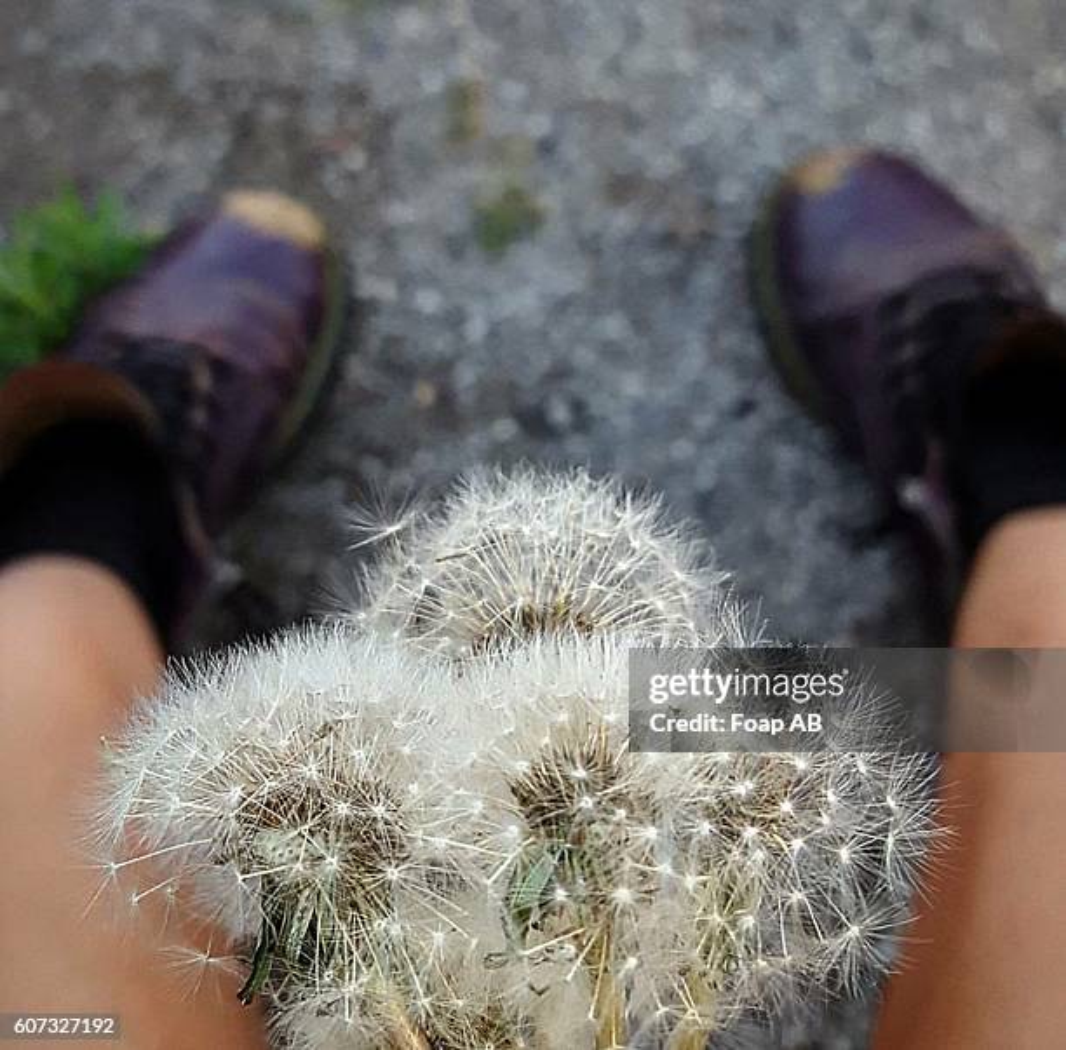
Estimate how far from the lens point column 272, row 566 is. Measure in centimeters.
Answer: 109.6
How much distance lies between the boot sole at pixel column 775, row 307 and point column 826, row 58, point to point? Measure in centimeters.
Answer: 18.2
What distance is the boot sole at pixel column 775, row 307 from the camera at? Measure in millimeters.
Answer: 1131
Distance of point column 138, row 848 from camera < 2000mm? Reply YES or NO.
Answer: YES
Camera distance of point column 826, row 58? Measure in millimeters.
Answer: 1183
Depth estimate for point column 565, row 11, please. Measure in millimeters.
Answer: 1189
